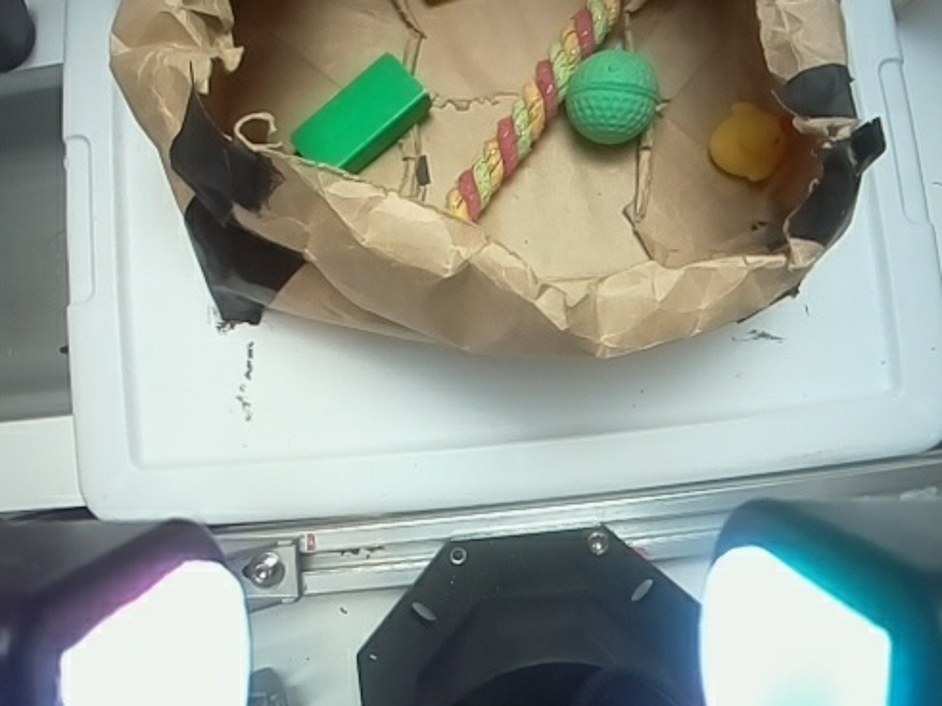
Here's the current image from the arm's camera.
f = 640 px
The width of the small yellow toy at (747, 148) is 0.032 meters.
The green ball at (614, 87) measures 0.040 meters across.
